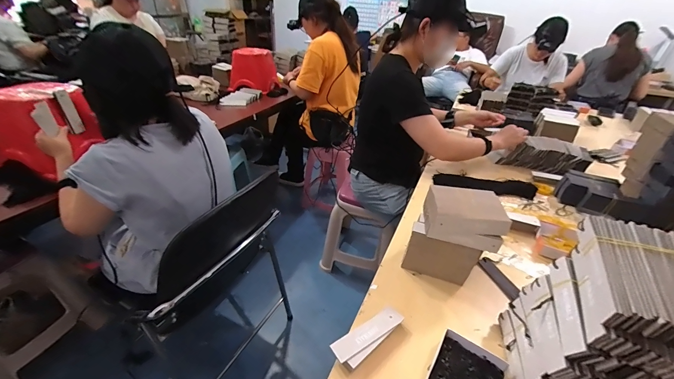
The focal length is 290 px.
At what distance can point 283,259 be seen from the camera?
1.681 meters

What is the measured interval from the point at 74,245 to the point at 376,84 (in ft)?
4.220

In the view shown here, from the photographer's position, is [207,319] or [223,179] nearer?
[223,179]

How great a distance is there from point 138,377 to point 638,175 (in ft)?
5.613

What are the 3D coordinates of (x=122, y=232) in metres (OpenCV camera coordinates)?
(-0.637, 0.127, 0.872)

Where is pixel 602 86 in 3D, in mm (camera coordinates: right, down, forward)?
(1917, -748, 2121)

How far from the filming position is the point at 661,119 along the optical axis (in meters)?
0.788

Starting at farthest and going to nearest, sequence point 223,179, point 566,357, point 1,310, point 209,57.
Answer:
point 209,57, point 1,310, point 223,179, point 566,357

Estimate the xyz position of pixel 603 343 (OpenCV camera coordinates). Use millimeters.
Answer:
(283, 164, 312)

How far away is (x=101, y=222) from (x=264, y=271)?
80.1 cm

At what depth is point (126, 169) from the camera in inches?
25.36

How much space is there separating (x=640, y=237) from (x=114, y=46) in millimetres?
875

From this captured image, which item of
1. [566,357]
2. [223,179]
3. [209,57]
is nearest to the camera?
[566,357]

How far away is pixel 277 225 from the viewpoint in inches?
84.81

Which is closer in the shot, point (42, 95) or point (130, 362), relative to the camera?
point (42, 95)

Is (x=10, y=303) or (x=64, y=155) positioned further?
(x=10, y=303)

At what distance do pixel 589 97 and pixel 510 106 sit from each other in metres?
1.260

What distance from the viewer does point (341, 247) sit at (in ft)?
5.429

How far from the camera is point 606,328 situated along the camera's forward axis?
0.303 meters

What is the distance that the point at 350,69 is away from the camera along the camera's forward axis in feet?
4.917

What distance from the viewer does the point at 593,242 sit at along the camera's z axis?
345 millimetres

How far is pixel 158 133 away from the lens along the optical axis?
0.654 meters

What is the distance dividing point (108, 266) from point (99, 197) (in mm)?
307
